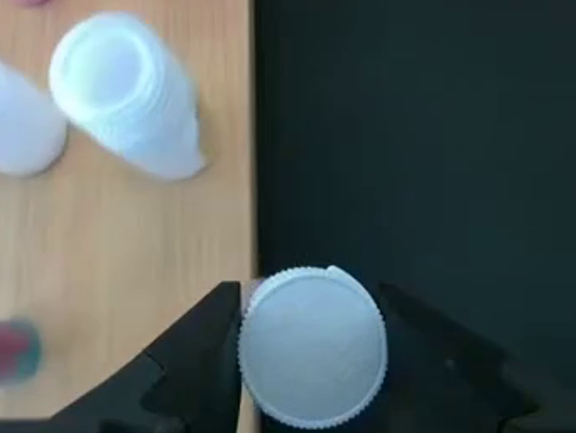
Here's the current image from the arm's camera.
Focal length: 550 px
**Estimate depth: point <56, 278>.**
Approx. 0.181 meters

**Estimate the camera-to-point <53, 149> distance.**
Approx. 0.183 meters

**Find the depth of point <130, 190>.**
Approx. 0.183 meters

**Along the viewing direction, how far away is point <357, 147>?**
Approx. 0.225 meters

